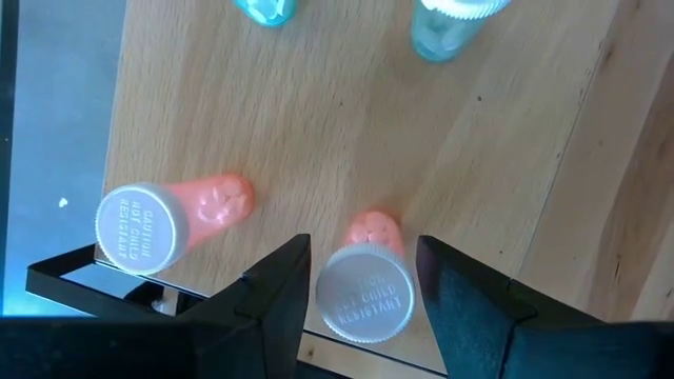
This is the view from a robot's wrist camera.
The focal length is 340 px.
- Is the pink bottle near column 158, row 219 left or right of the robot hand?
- Left, that's it.
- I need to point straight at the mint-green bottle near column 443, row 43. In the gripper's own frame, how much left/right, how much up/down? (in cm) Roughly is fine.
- Move 3 centimetres to the right and 6 centimetres up.
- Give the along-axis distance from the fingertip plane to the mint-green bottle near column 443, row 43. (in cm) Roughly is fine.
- The mint-green bottle near column 443, row 43 is 3 centimetres ahead.
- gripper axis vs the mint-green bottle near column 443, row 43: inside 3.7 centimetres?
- No
